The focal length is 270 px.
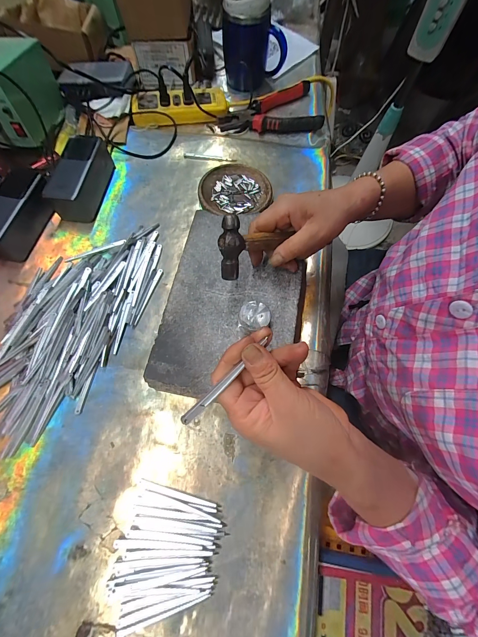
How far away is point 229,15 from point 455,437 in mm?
679

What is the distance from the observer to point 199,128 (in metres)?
0.518

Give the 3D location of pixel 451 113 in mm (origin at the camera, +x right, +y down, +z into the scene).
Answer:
(871, -839, 1107)

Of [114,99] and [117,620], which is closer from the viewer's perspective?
[117,620]

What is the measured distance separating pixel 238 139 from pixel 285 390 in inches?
19.10

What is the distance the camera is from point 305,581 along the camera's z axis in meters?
0.271

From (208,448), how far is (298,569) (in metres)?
0.146

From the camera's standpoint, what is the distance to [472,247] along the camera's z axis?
8.60 inches

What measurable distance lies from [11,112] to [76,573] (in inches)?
23.44

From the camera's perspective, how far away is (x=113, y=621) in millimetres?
258

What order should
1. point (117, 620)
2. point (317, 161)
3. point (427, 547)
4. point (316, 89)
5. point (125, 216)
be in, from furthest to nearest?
point (316, 89) → point (317, 161) → point (125, 216) → point (117, 620) → point (427, 547)

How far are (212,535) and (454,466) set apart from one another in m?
0.238

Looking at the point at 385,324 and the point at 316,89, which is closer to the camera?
the point at 385,324

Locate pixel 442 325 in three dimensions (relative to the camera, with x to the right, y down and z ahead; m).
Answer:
(0.168, 0.006, 0.223)

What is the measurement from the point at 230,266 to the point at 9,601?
39.4cm

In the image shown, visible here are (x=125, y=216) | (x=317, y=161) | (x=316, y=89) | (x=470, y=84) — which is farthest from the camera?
(x=470, y=84)

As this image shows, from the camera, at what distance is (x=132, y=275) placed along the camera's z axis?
38.2cm

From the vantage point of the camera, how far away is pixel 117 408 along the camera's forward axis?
1.080ft

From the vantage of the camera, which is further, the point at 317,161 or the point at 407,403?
the point at 317,161

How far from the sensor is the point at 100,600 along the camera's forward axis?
0.264 meters

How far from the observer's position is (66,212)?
41.4 cm

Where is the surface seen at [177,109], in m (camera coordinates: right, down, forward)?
(-0.114, -0.386, 0.499)

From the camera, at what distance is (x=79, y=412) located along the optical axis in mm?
325
